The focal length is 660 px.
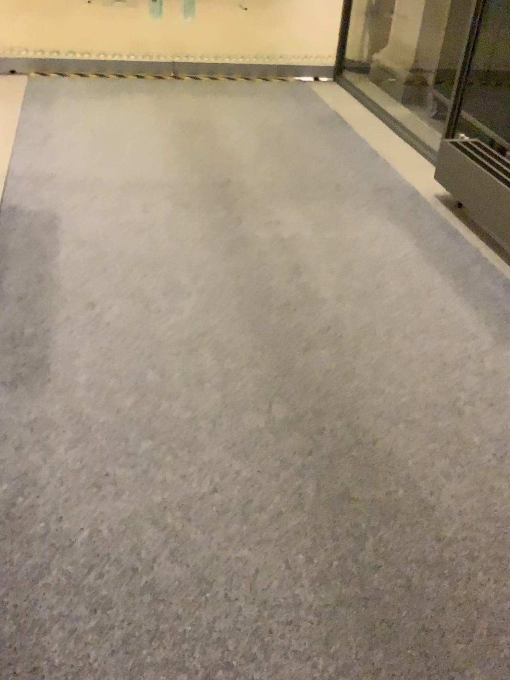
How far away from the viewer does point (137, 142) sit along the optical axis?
12.7 feet

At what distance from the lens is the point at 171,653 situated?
1.37 metres

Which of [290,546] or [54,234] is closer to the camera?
[290,546]

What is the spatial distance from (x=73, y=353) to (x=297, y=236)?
1256mm

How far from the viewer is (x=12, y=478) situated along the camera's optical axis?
173 cm

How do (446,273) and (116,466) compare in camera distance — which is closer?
(116,466)

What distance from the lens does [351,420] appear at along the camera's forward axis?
1995 millimetres

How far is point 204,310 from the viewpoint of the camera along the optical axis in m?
2.45

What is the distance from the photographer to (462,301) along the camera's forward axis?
2617 millimetres

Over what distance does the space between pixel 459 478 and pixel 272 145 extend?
2.73m

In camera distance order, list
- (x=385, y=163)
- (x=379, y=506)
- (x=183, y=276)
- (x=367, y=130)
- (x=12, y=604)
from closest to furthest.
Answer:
(x=12, y=604), (x=379, y=506), (x=183, y=276), (x=385, y=163), (x=367, y=130)

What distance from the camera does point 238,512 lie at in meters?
1.69

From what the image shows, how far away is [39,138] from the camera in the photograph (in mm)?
3807

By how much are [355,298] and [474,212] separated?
37.9 inches

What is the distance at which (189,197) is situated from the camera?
129 inches

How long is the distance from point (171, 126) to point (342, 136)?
1.11m

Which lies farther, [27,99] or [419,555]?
[27,99]

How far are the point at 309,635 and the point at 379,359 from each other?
1065mm

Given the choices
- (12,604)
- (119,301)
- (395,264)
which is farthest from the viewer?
(395,264)

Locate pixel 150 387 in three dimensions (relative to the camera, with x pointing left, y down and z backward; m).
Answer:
(0.33, 0.15, -2.06)

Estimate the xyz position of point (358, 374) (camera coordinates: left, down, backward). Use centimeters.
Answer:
(-34, 12, -218)

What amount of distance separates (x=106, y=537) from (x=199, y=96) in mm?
3890

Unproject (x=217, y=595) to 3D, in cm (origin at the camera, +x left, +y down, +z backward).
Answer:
(8, 57, -149)
